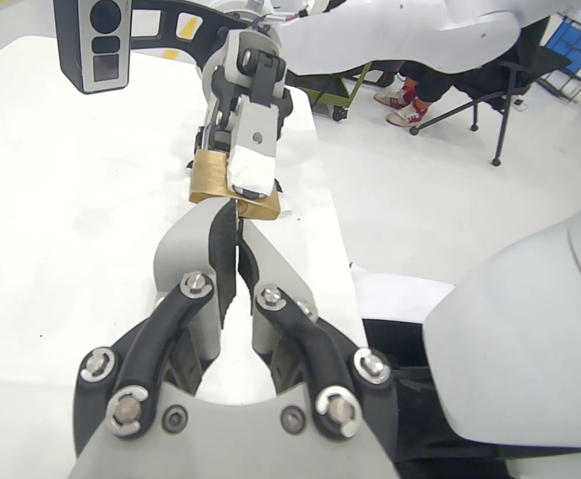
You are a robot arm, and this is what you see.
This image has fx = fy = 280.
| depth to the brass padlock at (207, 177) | 12.8 centimeters |
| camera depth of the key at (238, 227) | 12.0 centimeters |
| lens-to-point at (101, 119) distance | 35.5 centimeters |
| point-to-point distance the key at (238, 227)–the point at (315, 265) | 22.1 centimeters |
